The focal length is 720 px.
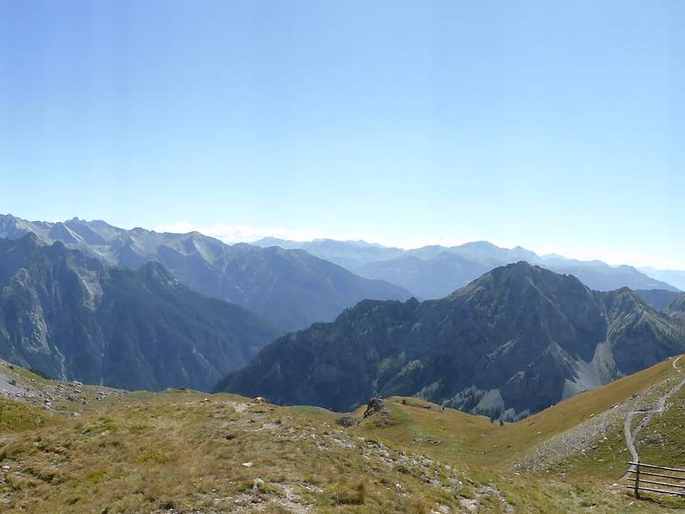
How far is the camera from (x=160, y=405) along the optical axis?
119 ft

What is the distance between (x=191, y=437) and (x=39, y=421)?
40.7 ft

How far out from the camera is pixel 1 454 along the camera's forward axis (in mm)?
27098

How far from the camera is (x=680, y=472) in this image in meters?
44.7

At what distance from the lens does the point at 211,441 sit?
93.6 ft

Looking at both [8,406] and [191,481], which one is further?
[8,406]

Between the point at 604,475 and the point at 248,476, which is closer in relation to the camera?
the point at 248,476

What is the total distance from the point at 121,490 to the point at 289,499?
5.60 m

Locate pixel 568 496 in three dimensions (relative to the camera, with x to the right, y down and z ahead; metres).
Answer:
(9.85, 11.38, 38.64)

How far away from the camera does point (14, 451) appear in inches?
1081

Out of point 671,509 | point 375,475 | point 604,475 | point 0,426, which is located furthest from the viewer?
point 604,475

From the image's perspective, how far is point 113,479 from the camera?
24.4 metres

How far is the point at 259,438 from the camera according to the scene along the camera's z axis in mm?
28579

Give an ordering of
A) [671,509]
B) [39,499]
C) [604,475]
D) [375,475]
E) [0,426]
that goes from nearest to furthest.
1. [39,499]
2. [375,475]
3. [0,426]
4. [671,509]
5. [604,475]

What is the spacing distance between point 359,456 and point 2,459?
14.3m

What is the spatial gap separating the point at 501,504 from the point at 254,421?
10.00 m

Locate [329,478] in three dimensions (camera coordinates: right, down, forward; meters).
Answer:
(-0.76, 7.65, 25.65)

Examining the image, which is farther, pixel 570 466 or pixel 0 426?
pixel 570 466

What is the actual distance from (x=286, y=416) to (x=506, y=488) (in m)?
9.80

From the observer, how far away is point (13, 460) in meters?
26.8

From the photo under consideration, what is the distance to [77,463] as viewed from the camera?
85.7ft

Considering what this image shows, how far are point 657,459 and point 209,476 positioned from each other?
215 ft

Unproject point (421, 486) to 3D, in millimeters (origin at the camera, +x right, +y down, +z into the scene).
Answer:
(2471, 8537, 28687)
